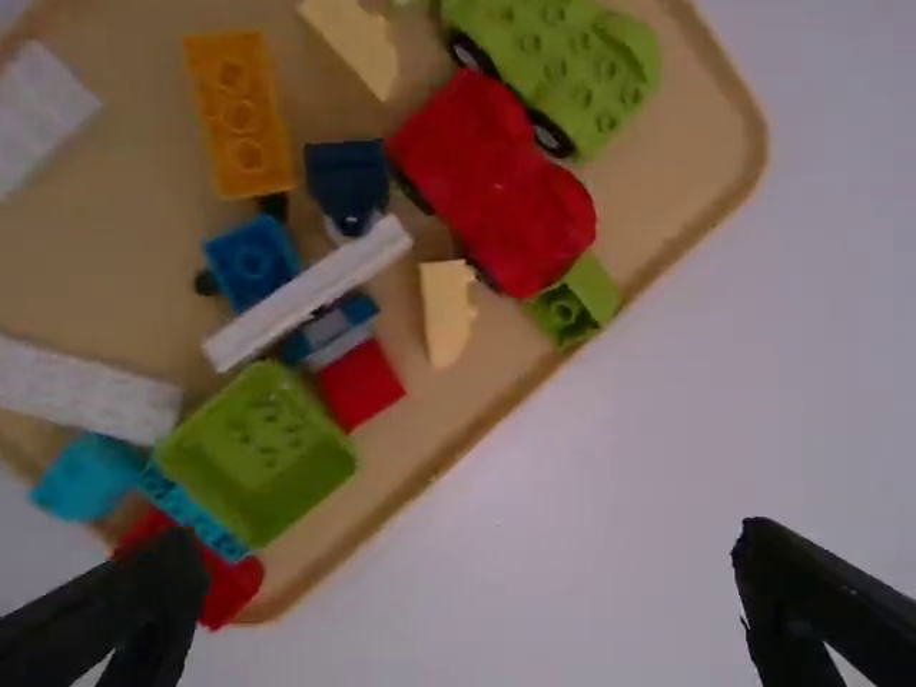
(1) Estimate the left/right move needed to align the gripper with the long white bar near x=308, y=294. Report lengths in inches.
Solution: left 2.7 inches
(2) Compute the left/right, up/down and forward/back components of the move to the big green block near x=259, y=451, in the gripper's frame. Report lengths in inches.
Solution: left 3.7 inches; down 3.0 inches; forward 5.1 inches
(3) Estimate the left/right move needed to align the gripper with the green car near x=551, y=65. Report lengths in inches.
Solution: right 1.4 inches
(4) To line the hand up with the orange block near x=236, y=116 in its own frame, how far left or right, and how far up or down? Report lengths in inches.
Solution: left 3.8 inches; up 2.3 inches
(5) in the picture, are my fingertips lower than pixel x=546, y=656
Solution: no
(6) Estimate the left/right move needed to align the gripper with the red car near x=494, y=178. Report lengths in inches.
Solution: right 0.4 inches
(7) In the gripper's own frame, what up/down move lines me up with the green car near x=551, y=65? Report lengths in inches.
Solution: up 3.0 inches
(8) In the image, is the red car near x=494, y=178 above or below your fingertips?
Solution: above
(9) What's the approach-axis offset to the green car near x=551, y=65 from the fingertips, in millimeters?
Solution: 202 millimeters
